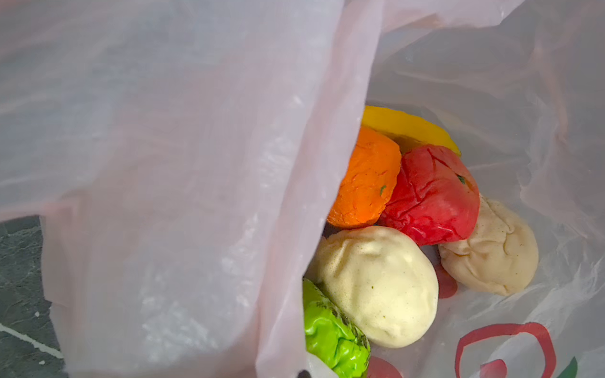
> What depth would a depth sensor at the camera report for the spot at pixel (22, 253)? Use inches.
6.4
> Camera distance of the spot at pixel (536, 286)? Use inches.
9.6
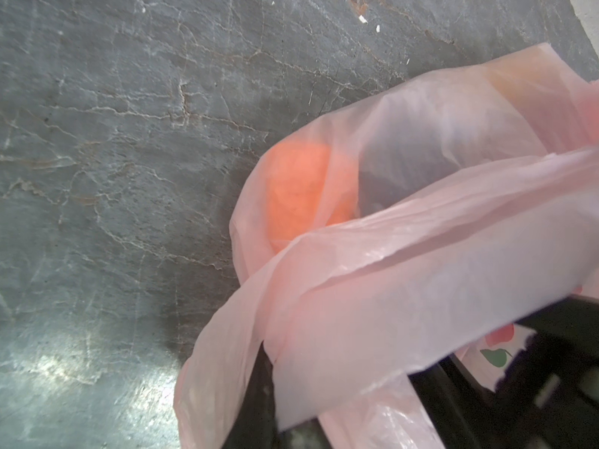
> What depth would a depth sensor at the camera report for the spot at pixel (7, 188)? Use inches.
3.5
> Camera distance of the spot at pixel (179, 53)? Use inches.
4.7
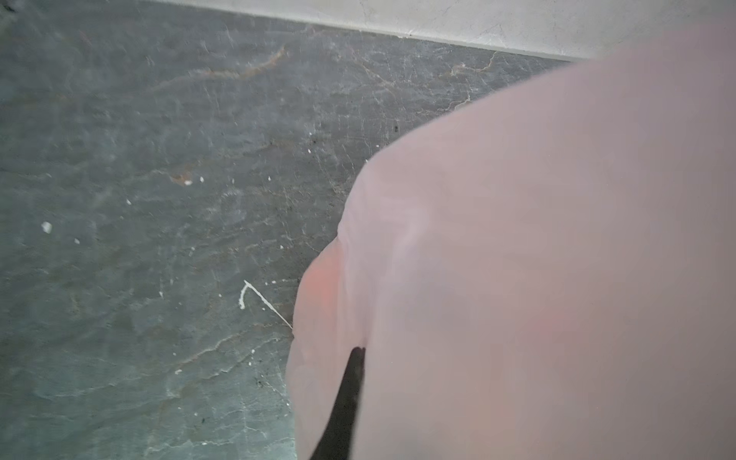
> What depth would a depth sensor at the camera report for the spot at pixel (200, 275)? Use inches.
10.1
> Camera distance of the spot at pixel (131, 389)? Use inches.
8.6
